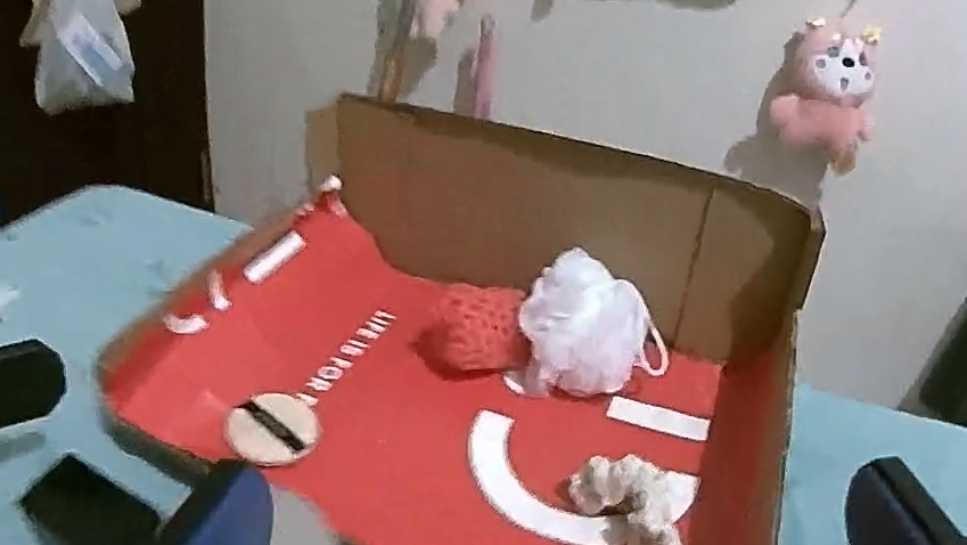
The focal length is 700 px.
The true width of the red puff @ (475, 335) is 56 mm.
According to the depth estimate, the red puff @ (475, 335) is 415 mm from the camera.
